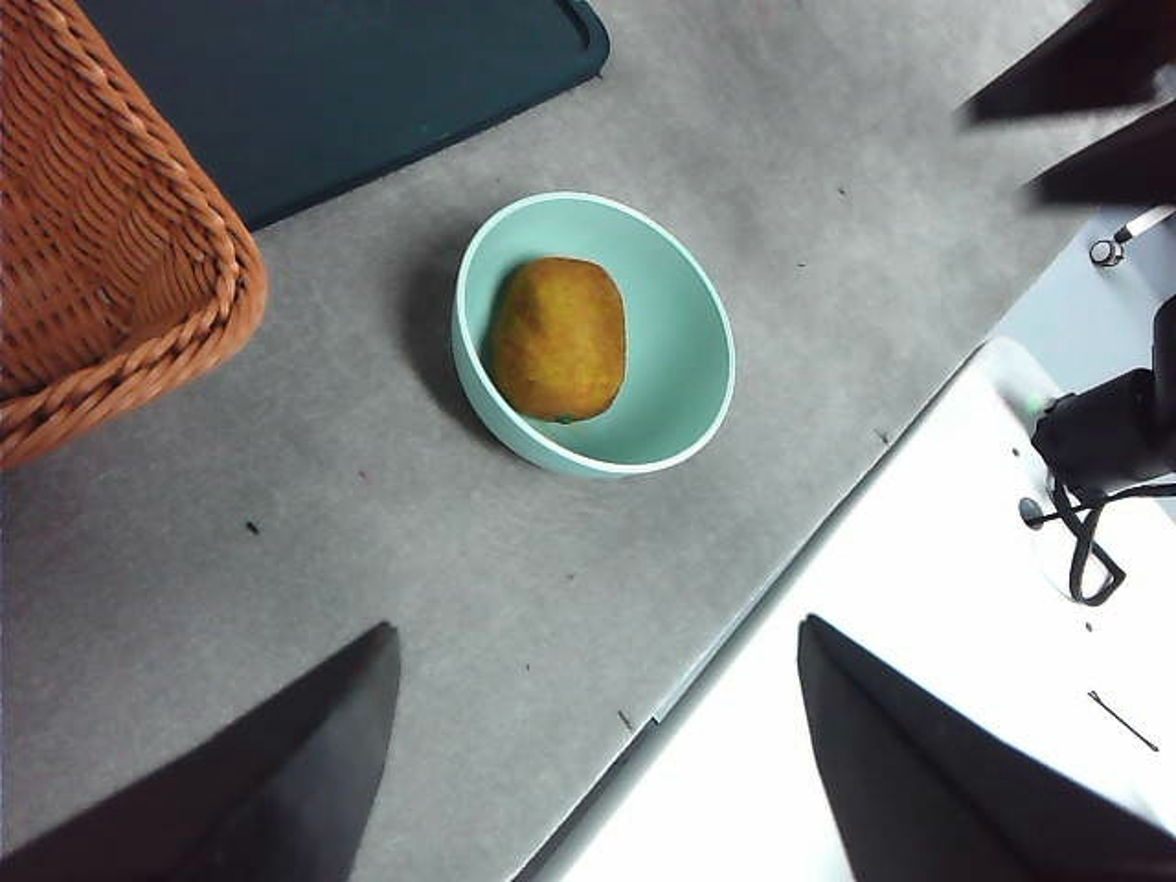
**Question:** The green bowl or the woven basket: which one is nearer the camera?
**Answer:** The woven basket.

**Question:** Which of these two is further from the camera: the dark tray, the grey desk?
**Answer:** The dark tray.

